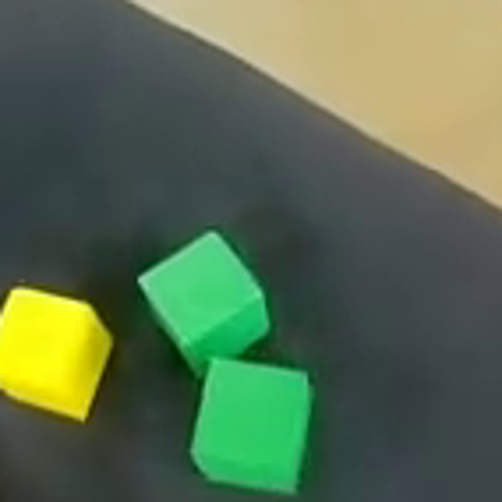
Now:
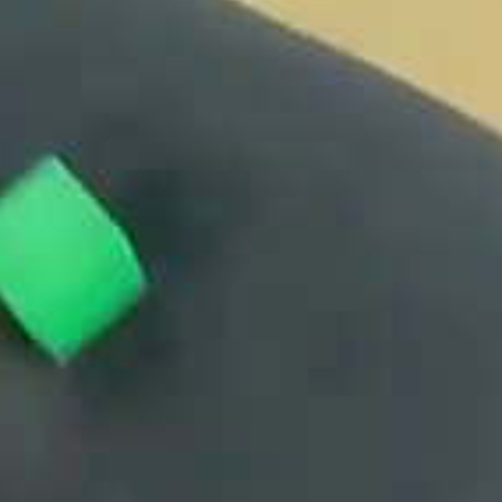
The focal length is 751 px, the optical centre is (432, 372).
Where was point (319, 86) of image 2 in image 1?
[420, 199]
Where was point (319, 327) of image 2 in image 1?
[407, 380]
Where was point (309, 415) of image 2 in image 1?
[392, 445]
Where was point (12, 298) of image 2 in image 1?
[177, 334]
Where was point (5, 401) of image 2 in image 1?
[156, 412]
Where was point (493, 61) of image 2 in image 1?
out of view
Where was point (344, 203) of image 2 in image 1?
[433, 289]
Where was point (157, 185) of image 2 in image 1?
[290, 264]
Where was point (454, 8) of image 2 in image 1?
out of view
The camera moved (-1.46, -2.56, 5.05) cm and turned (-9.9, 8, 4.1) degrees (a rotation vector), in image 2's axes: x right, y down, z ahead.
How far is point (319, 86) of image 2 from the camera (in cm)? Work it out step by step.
Match in image 1: (420, 199)
Lens distortion: too large to triangulate
Depth by eye ~ 19.7 cm
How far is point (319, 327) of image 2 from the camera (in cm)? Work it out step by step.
Match in image 1: (407, 380)
Lens distortion: small
Corrected for the turn = (407, 380) rotated by (9.9, -8, -4.1) degrees = (296, 254)
Parallax in y = 254 - 327 = -73 px
Pixels from centre = 254 - 372 = -118 px
Depth = (focal length * move down - pixels from centre * move ahead) / parallax = (751 * (-2.56) - (-118) * 5.05) / (-73) = (-1922.56 - (-595.9)) / (-73) = -1326.66 / (-73) = 18.2 cm
